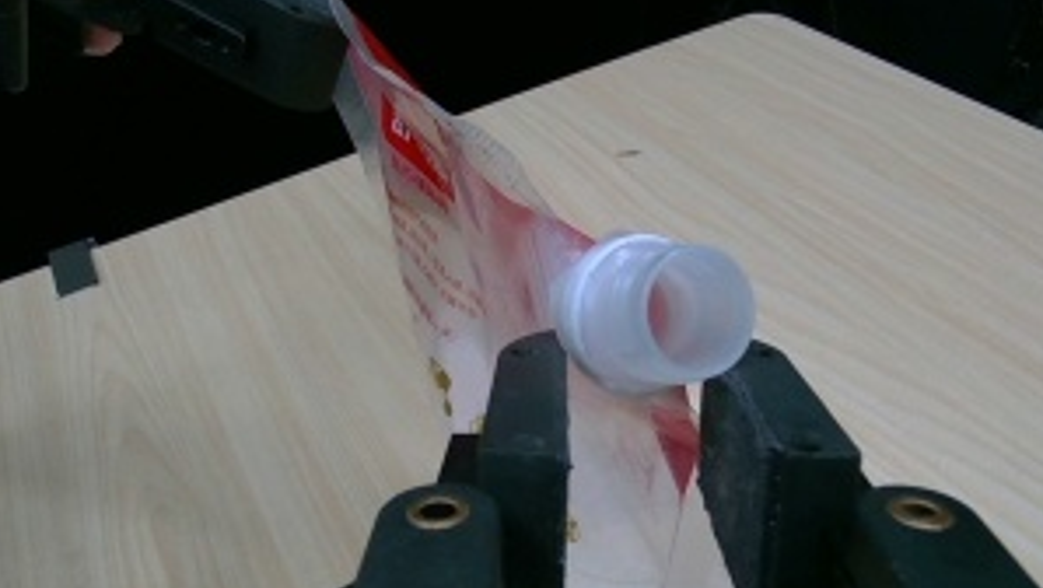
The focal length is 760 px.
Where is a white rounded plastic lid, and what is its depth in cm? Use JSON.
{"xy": [649, 299], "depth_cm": 8.0}
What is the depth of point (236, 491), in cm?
31.1
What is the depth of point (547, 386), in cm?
8.5
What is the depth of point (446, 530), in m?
0.064
